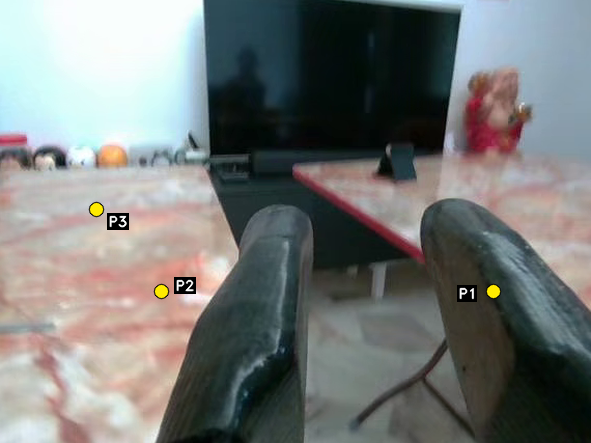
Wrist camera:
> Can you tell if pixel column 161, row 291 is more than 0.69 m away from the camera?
No.
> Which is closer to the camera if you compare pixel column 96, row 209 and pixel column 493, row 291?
Pixel column 493, row 291, I think.
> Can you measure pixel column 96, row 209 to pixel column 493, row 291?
I get 0.738 m.
